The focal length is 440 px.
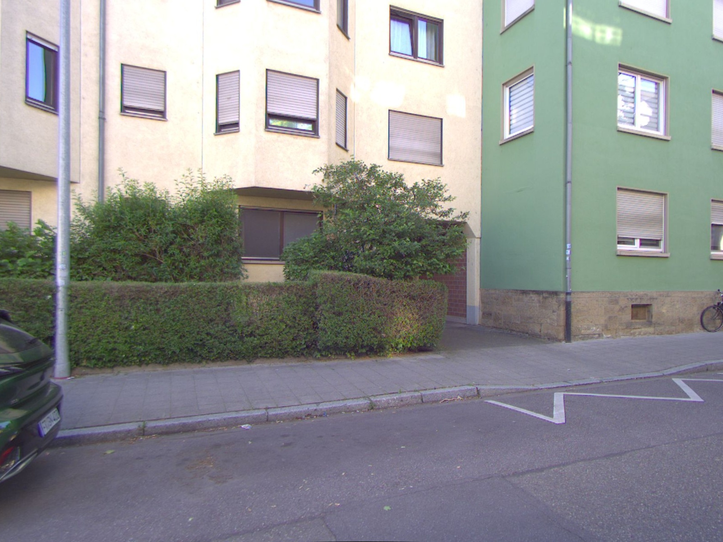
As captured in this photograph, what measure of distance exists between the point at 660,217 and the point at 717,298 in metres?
2.98

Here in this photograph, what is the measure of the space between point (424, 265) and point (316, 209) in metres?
3.86

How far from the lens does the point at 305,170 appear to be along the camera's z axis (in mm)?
9948

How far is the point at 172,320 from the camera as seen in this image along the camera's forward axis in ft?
22.7

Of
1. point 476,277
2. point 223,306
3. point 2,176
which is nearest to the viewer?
point 223,306

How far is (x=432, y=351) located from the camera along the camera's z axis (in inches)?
336

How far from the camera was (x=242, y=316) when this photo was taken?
7.25 meters

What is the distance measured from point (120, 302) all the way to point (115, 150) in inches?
163

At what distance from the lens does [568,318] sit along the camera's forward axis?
10.4 meters

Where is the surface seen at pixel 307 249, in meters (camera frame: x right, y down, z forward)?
(-1.03, -0.40, 8.58)

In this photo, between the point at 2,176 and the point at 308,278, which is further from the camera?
the point at 2,176

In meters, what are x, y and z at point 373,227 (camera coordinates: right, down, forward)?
(0.21, -0.78, 8.26)

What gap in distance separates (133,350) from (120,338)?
0.27 metres

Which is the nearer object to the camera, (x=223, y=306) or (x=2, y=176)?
(x=223, y=306)

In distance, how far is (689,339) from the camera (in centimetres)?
1027

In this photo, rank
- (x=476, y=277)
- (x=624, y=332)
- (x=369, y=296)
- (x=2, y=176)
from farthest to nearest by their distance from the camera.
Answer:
(x=476, y=277)
(x=624, y=332)
(x=2, y=176)
(x=369, y=296)

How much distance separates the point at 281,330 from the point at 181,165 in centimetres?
472

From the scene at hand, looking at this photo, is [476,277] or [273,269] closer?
[273,269]

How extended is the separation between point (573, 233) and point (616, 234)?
1766mm

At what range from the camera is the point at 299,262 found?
339 inches

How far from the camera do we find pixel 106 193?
30.4ft

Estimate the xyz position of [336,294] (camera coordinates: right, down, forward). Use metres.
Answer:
(-0.43, 0.39, 7.68)

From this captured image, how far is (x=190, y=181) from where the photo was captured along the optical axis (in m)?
9.96
